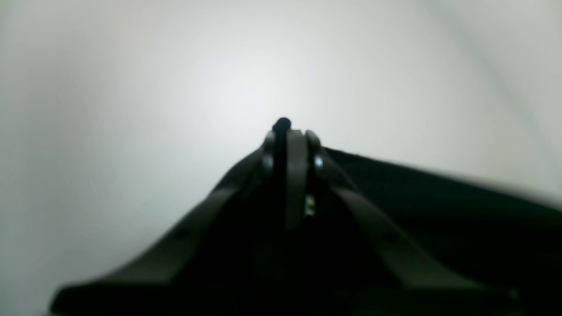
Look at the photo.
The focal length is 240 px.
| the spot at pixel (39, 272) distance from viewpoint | 0.115 m. |
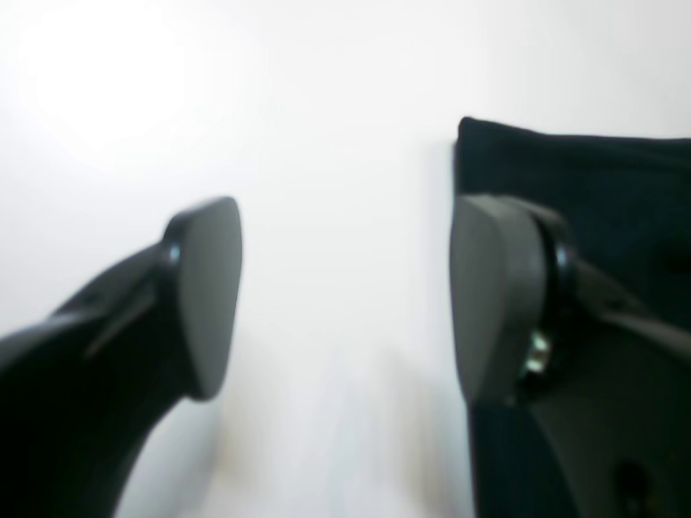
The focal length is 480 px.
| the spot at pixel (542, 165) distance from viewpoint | 0.202 m. |
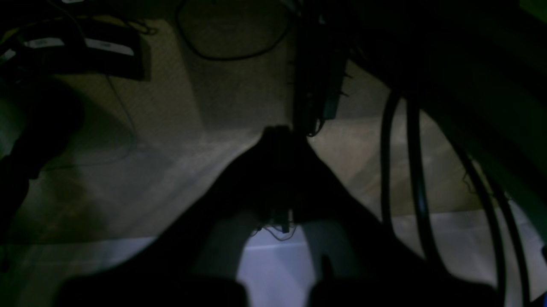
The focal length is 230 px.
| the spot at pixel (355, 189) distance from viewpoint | 0.973 m. |
